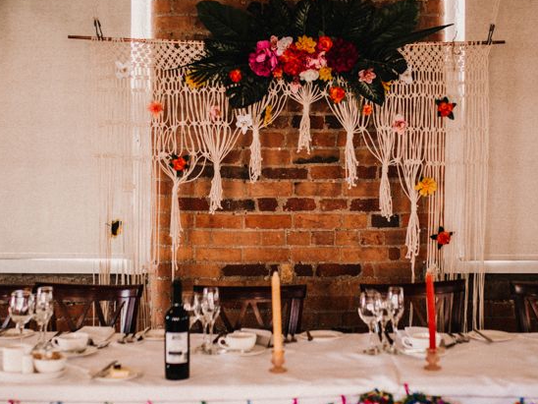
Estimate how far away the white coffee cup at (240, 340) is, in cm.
228.7
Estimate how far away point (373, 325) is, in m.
2.217
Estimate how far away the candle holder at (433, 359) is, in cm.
205.7
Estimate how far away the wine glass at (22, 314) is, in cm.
226.4
